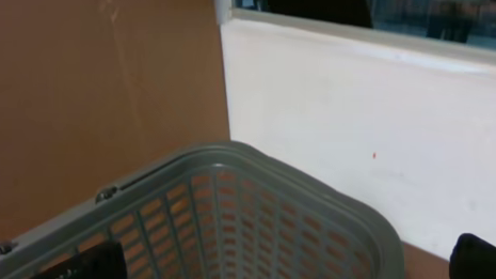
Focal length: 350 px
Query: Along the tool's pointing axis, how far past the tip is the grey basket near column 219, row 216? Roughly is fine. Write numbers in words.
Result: thirty-two centimetres
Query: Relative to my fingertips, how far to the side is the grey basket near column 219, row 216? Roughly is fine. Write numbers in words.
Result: ten centimetres to the left
